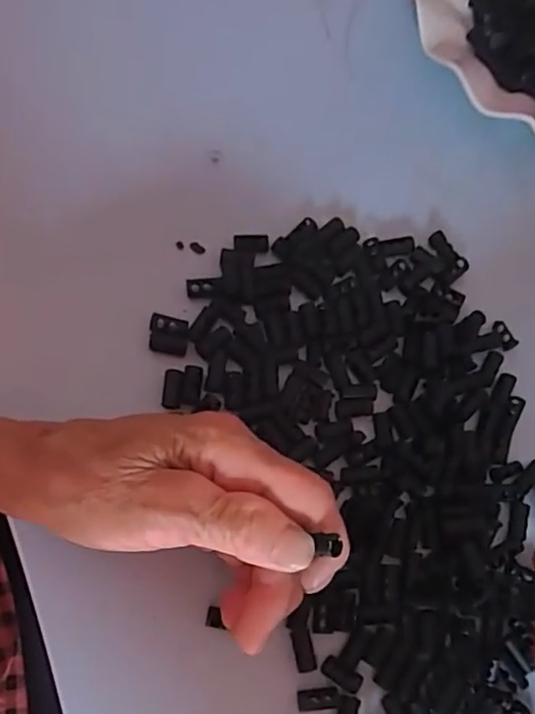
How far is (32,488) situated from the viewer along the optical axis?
0.213 m

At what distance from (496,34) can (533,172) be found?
8.7cm

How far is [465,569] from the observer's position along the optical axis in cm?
27.3

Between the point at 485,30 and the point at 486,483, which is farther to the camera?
the point at 485,30

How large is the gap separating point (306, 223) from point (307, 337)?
64 millimetres

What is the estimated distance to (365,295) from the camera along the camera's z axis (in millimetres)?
329

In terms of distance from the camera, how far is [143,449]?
21.2cm

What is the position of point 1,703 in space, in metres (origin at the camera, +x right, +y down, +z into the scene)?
(-0.156, 0.205, 0.344)

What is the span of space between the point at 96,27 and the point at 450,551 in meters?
0.395

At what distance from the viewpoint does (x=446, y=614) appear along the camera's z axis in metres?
0.269

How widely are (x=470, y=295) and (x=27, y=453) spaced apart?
23.4 cm

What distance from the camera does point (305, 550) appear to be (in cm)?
21.2

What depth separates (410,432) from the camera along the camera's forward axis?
11.95 inches

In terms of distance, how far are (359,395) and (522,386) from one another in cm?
8.8

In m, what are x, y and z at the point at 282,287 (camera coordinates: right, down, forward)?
(0.008, -0.033, 0.326)

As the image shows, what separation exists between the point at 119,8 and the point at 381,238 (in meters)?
0.237

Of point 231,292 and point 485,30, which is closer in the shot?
point 231,292

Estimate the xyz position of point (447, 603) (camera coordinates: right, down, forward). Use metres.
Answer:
(0.083, 0.115, 0.270)

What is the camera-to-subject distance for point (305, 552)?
0.212 meters

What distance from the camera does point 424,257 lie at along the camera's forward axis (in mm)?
340
